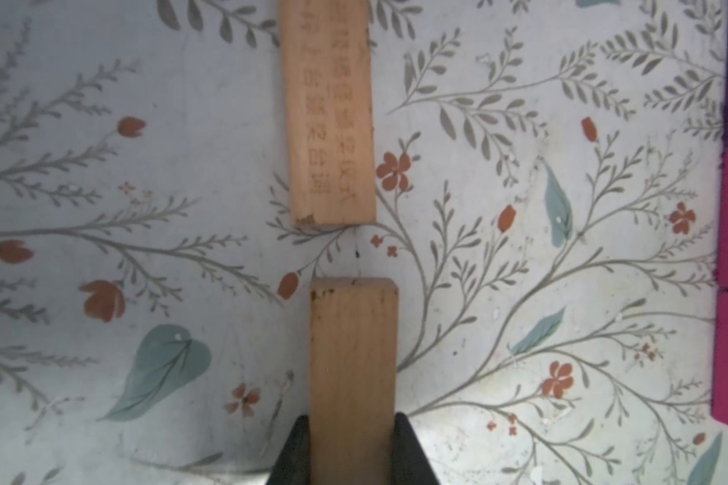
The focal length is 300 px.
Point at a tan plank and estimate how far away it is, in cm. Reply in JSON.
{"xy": [323, 26], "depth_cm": 7.8}
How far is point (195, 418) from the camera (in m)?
0.091
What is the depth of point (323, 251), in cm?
9.6
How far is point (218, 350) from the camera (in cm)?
9.1
